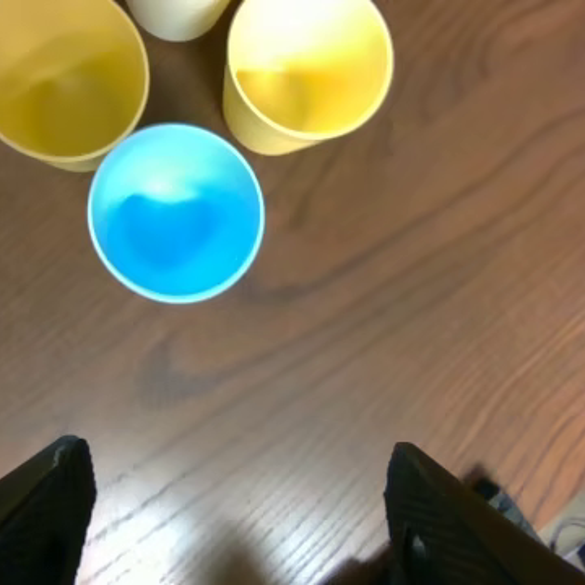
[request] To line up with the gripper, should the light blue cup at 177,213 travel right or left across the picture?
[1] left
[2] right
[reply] 2
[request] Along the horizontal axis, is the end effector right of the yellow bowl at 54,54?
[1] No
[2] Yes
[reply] 2
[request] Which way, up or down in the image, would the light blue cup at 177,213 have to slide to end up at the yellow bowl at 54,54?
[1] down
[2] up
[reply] 2
